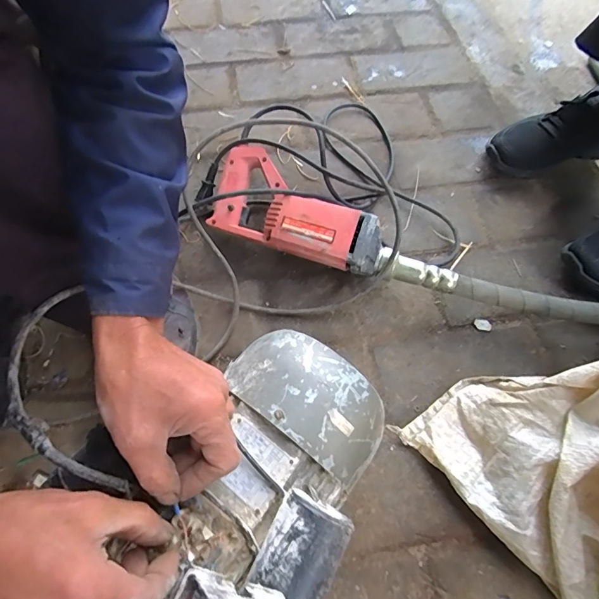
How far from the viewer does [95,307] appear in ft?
0.95

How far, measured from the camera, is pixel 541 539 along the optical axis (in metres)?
0.44

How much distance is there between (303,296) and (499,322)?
0.935ft

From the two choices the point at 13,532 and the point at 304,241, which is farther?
the point at 304,241

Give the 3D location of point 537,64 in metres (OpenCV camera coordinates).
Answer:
(0.725, -0.715, 1.255)

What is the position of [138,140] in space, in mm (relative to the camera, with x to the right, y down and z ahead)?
(-121, -119, 308)

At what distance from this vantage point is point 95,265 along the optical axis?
29.5 cm

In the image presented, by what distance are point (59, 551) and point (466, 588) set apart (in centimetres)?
42.6

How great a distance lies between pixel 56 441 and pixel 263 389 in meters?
0.31

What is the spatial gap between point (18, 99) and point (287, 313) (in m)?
0.39

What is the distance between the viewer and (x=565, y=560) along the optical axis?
1.368 ft

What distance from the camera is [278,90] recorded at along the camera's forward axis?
0.82 metres

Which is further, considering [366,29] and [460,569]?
[366,29]

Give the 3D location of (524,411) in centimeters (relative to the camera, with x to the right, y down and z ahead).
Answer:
(25.3, 12.6, 46.2)

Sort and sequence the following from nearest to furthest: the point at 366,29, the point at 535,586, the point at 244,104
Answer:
the point at 535,586 < the point at 244,104 < the point at 366,29

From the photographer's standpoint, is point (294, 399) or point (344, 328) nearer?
point (294, 399)

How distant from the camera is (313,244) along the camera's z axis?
0.57 m

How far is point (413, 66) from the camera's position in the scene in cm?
88.6

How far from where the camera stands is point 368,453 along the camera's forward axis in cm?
38.9

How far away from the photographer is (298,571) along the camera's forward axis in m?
0.28

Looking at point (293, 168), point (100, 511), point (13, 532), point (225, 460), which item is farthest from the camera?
point (293, 168)

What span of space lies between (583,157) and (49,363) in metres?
0.94

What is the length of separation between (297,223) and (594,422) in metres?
0.42
